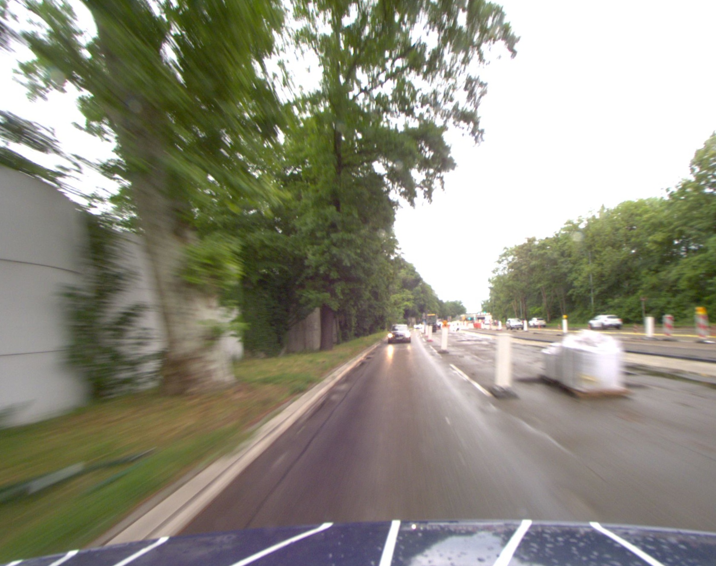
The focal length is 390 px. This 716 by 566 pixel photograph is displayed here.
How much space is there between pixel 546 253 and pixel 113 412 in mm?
57915

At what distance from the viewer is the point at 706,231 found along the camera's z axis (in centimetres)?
3208

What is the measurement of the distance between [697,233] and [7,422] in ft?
145

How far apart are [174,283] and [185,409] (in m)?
2.18

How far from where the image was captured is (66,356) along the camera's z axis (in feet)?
25.2

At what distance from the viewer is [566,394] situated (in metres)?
7.10

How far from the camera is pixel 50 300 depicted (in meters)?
7.53

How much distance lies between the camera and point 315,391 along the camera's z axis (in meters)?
8.75

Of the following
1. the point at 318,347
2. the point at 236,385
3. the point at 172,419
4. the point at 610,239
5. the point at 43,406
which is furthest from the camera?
the point at 610,239

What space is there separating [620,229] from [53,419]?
5727cm

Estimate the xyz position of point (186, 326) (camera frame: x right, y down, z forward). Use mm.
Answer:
(-3072, 837, 7380)

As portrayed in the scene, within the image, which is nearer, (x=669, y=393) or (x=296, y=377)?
(x=669, y=393)

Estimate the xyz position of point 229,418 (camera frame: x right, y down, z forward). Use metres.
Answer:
(-2.04, 2.20, 6.29)

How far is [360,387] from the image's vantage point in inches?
389

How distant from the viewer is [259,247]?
23.5m

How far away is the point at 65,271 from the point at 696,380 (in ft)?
46.5

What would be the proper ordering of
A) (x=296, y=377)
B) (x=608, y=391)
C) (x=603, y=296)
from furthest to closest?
(x=603, y=296), (x=296, y=377), (x=608, y=391)

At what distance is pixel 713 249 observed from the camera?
2938 centimetres

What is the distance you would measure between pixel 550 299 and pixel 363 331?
43.0m

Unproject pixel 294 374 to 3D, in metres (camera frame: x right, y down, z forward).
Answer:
(-1.77, 2.66, 11.10)

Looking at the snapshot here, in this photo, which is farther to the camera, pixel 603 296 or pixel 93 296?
pixel 603 296

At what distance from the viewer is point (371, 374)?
12.4 metres

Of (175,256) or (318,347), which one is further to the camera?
(318,347)
